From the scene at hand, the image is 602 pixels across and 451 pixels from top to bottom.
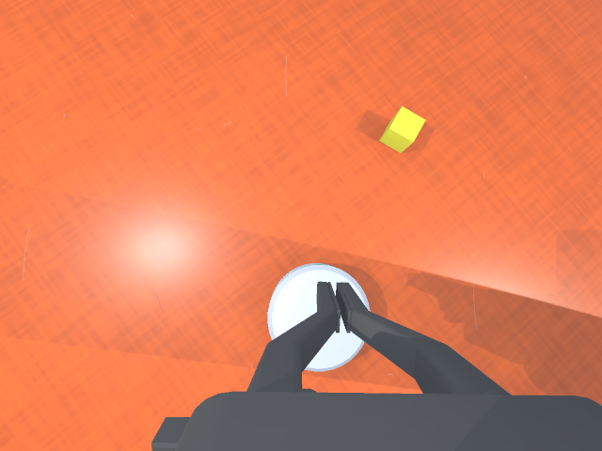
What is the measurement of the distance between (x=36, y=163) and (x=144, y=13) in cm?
18.5

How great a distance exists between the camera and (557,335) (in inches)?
9.49

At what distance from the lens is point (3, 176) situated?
0.751 ft

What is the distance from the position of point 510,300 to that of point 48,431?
43.6cm

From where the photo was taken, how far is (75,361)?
21.6cm

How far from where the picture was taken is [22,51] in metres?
0.24

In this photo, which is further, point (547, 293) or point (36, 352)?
point (547, 293)

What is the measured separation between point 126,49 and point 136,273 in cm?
22.6

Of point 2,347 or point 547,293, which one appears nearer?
point 2,347

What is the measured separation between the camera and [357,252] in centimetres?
23.9

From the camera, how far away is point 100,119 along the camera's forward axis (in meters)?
0.24

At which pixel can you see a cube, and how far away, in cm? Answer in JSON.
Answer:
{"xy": [402, 130], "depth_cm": 22.7}

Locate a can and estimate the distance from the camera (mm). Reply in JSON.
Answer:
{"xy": [303, 303], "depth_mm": 197}

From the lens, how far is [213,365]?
8.71 inches

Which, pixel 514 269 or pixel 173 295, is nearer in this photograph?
pixel 173 295

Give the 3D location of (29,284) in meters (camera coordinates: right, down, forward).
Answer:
(-0.244, 0.053, 0.220)

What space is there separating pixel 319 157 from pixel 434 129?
0.13 meters

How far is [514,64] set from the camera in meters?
0.27

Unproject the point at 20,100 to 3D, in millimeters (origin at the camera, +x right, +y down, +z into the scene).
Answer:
(-272, -122, 237)
